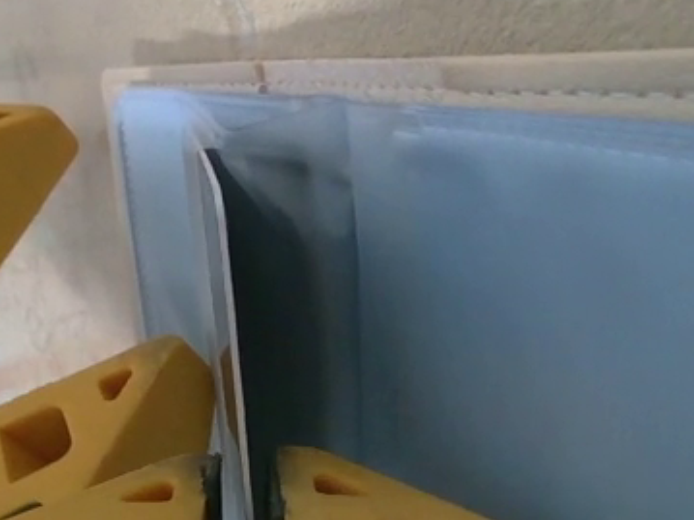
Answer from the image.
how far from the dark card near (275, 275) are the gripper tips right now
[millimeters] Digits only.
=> 27
